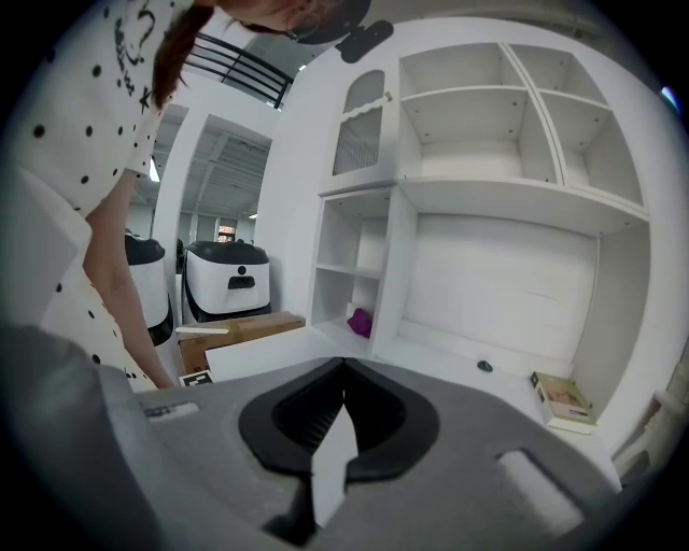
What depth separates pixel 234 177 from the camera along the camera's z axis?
2.731 metres

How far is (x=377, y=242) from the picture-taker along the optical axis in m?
0.693

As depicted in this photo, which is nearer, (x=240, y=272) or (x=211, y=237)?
(x=240, y=272)

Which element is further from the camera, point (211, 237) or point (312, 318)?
point (211, 237)

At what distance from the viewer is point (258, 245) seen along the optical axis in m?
1.509

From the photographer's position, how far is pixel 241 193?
3.549 metres

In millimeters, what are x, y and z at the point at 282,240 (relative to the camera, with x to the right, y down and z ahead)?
(-484, -274, 1183)

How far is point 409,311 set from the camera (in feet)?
2.006

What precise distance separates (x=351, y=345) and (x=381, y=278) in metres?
0.252

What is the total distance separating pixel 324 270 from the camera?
609mm

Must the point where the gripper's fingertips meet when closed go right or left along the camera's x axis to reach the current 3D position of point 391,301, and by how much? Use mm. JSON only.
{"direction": "right", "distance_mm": 143}

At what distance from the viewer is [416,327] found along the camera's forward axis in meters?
0.576

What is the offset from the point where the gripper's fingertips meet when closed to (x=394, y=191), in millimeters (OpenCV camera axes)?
(134, -277, 283)

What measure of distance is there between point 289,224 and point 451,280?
3.499 feet

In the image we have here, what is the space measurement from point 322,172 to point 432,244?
18.99 inches

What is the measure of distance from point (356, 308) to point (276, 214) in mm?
1064

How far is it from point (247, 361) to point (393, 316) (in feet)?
1.482

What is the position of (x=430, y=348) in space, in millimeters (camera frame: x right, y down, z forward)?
(303, 259, 523)

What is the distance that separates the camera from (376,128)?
396mm

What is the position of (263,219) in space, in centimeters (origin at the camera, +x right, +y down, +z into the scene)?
(-81.4, -56.5, 145.4)

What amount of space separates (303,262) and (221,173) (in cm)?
339.1

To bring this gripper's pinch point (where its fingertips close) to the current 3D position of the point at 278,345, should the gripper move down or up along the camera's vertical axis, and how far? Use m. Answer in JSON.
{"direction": "down", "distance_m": 0.160}

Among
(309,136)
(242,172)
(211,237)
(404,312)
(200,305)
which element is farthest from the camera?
(211,237)

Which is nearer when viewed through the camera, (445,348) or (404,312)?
(445,348)

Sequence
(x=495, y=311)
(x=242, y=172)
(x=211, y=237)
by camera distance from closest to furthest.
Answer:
(x=495, y=311) → (x=242, y=172) → (x=211, y=237)

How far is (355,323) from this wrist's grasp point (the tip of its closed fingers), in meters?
0.543

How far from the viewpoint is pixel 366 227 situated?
0.725 metres
